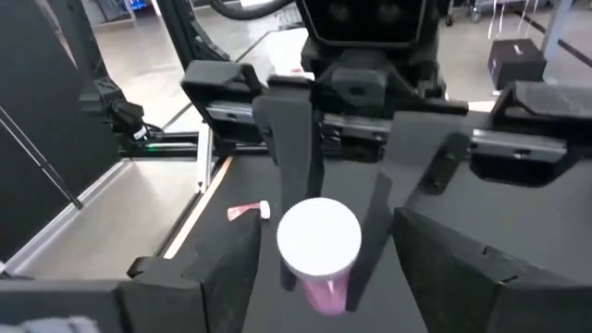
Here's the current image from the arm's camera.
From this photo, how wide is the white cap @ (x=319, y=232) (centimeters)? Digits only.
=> 2.7
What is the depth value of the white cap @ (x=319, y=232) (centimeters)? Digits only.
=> 9.8
